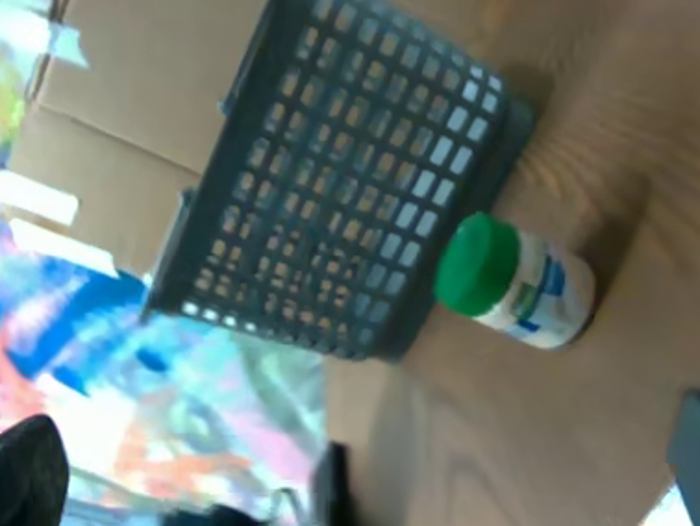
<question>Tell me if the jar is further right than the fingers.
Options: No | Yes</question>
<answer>Yes</answer>
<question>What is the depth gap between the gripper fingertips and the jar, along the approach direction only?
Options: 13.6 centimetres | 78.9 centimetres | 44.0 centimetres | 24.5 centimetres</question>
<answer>24.5 centimetres</answer>
